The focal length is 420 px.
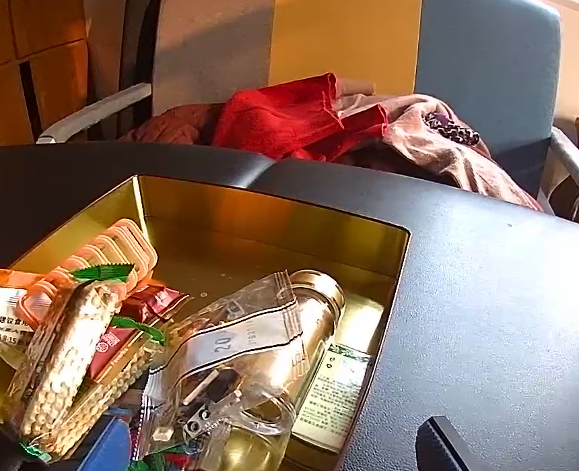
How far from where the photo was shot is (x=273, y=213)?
370mm

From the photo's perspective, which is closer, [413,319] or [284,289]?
[284,289]

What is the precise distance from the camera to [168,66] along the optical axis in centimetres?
113.3

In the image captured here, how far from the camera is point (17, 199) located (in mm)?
516

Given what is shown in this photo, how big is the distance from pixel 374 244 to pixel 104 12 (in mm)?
1578

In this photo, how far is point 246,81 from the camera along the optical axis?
1083 mm

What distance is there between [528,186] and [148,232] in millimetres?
946

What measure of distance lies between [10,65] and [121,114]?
0.457m

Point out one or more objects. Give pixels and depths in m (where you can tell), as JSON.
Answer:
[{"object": "glass jar", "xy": [308, 318]}, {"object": "striped chair", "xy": [341, 35], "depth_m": 0.977}, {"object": "black table", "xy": [543, 338], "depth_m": 0.304}]

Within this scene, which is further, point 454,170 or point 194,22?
point 194,22

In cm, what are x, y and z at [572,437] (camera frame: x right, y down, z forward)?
(20.7, 13.3, 22.0)

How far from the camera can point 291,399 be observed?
7.76 inches

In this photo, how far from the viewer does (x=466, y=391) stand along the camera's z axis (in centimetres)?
25.8

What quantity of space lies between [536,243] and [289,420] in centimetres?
39.3

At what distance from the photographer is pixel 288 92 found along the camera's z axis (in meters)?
0.957

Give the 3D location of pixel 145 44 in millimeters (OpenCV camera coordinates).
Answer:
(-446, -634, 1181)

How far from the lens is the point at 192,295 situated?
1.077 ft

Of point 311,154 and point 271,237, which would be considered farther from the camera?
point 311,154
